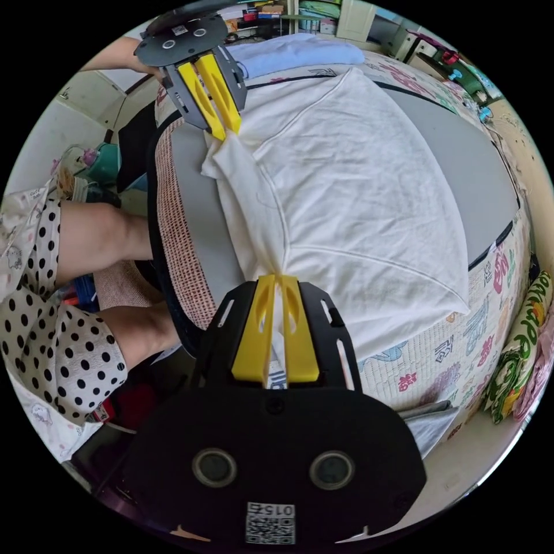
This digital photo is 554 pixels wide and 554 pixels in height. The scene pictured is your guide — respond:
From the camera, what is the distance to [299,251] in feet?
0.600

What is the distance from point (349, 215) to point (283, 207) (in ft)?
0.272

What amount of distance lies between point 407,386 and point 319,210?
353 mm

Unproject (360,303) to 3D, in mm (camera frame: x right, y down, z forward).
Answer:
(107, 27, 192)

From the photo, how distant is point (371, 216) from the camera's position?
18.0 centimetres

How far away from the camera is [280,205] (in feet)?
0.582

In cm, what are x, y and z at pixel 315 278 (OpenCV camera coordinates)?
(4.5, -0.5, 19.0)

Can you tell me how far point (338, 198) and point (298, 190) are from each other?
5.1cm

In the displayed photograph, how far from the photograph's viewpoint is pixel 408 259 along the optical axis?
184 millimetres

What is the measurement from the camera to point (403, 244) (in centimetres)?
18.2

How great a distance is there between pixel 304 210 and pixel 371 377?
0.271m

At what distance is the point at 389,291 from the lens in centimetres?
19.0

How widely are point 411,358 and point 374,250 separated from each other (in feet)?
0.684

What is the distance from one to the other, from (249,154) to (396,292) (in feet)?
0.885

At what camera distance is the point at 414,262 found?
0.605 ft

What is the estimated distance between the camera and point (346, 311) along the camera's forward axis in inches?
7.63

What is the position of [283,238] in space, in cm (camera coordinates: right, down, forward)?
(0.6, -4.9, 17.8)

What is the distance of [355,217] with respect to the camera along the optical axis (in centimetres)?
18.0
